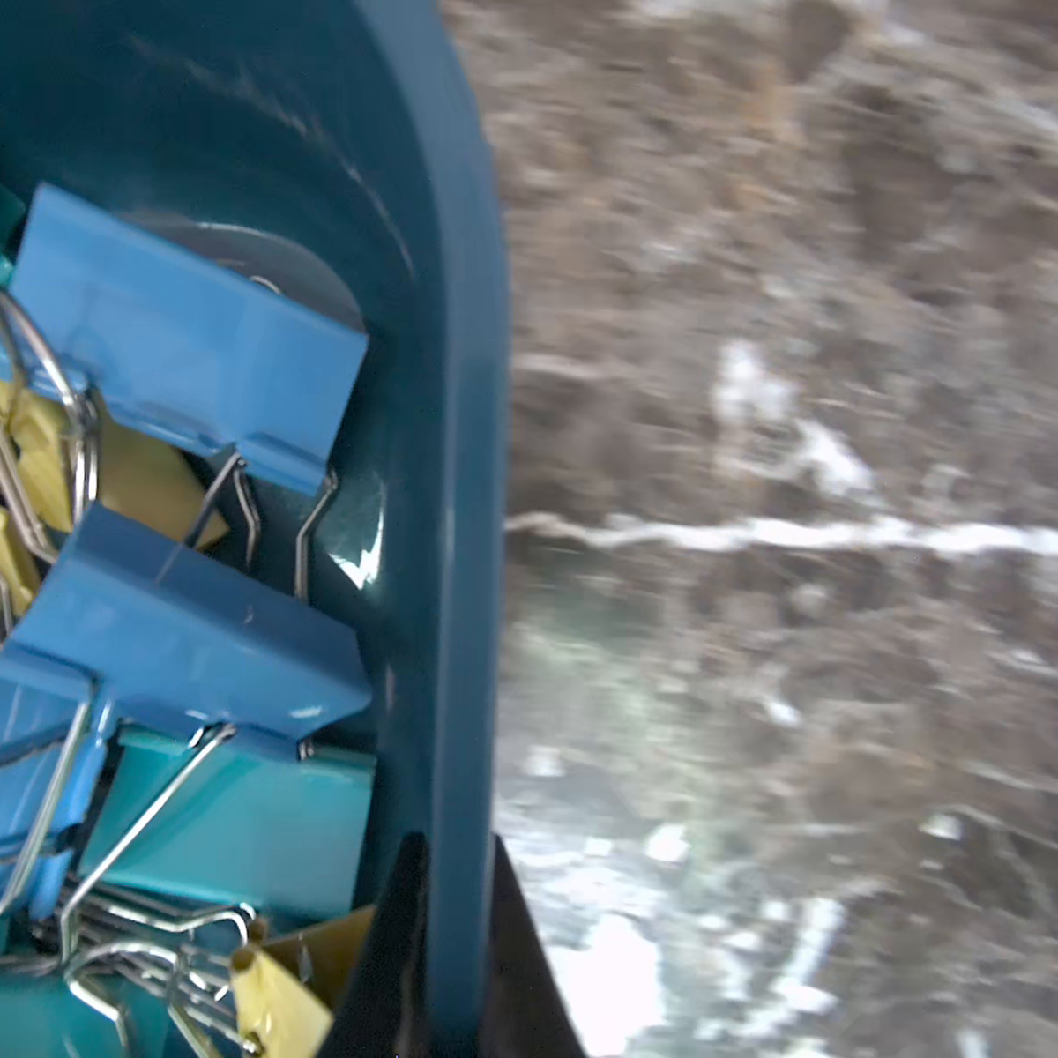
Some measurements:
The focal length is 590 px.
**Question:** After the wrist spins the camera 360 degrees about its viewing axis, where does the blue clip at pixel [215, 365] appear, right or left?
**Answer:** Left.

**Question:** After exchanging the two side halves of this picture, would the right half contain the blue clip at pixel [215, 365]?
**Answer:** Yes.

